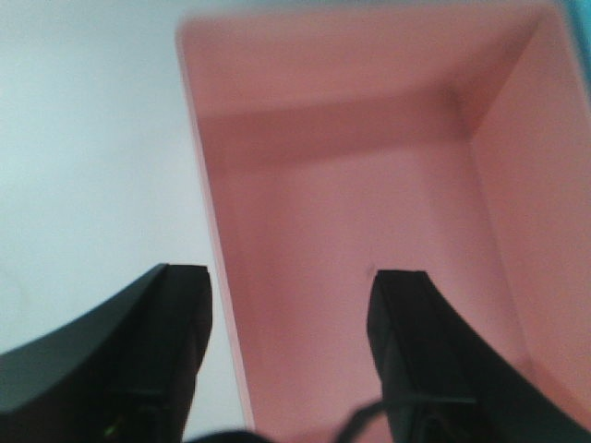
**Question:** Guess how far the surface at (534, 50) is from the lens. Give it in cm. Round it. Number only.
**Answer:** 29

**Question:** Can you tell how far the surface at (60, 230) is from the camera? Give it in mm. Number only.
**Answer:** 278

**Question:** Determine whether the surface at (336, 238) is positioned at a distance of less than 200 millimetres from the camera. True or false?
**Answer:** false

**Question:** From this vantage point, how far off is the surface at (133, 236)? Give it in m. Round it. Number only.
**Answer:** 0.28

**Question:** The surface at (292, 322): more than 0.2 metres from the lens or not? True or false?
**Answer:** true

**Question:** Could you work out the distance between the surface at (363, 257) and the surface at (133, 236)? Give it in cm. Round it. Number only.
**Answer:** 16

